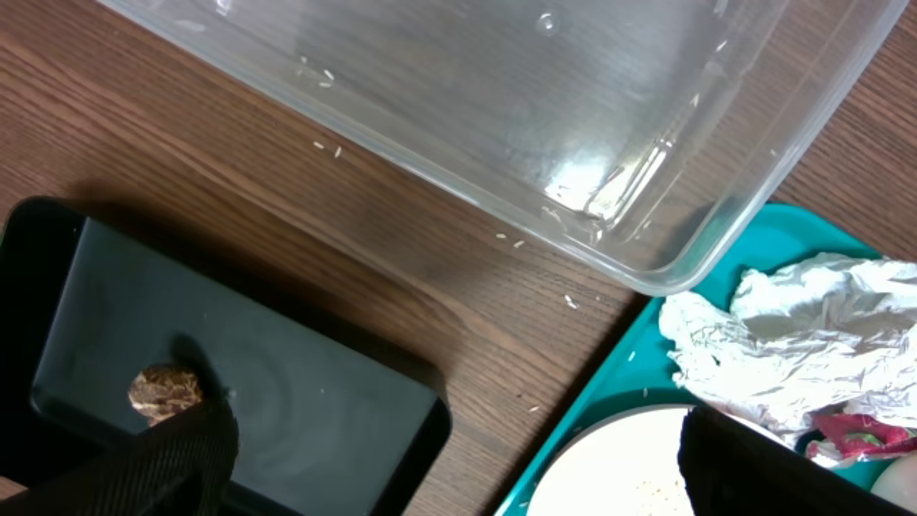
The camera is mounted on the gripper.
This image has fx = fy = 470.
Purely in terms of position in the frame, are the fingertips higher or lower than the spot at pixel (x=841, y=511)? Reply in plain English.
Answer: The fingertips are higher in the frame.
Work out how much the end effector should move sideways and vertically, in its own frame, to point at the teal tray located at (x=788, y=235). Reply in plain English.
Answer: The gripper should go 18.9cm right and 3.2cm down.
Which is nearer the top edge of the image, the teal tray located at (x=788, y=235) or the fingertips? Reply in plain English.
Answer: The teal tray located at (x=788, y=235) is closer to the top edge than the fingertips.
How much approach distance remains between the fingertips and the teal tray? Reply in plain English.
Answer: The teal tray: 17.3cm.
